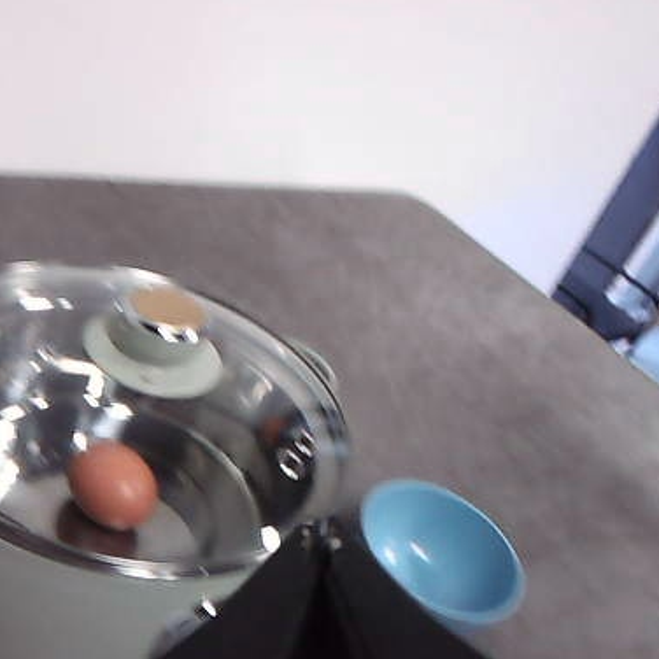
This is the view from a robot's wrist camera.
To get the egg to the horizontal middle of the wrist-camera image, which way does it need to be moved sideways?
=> right
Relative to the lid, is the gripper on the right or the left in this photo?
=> right
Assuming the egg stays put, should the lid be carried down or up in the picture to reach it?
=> down
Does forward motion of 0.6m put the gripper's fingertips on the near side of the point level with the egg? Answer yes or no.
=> no
